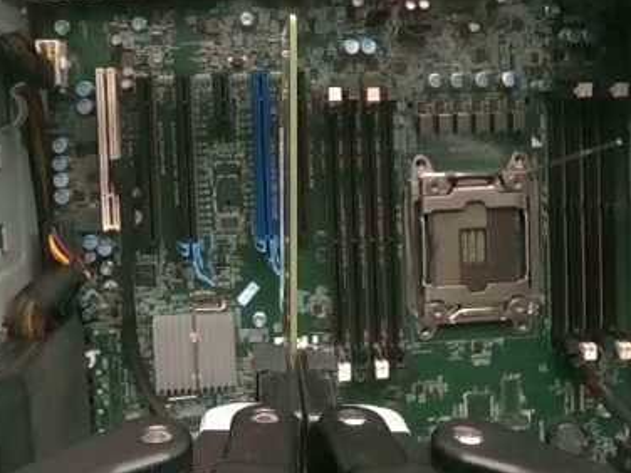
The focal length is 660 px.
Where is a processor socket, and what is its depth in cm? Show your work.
Location: (470, 250)
Opposite edges: (468, 174), (476, 323)
Apparent span = √((476 - 468)² + (323 - 174)²) = 149 px
Actual span ≈ 8.3 cm
Distance = focal length × actual span / apparent span = 660 × 8.3 / 149 = 36.8 cm
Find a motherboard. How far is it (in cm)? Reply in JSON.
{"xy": [452, 111], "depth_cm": 36.6}
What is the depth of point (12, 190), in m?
0.32
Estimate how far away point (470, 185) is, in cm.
36.5
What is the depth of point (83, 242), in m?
0.36
